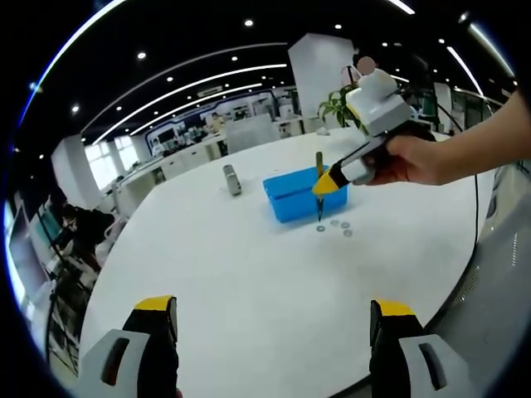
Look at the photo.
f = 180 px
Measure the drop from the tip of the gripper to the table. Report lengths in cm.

The tips are 10.1 centimetres up.

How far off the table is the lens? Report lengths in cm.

It's 21.2 centimetres up.

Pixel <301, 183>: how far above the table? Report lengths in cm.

Its height is 2.1 centimetres.

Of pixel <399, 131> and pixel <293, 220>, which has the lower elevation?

It's pixel <293, 220>.

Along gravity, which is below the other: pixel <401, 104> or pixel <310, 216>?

It's pixel <310, 216>.

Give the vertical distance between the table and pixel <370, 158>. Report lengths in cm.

Its height is 14.1 centimetres.

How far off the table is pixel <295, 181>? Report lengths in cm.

Its height is 3.1 centimetres.

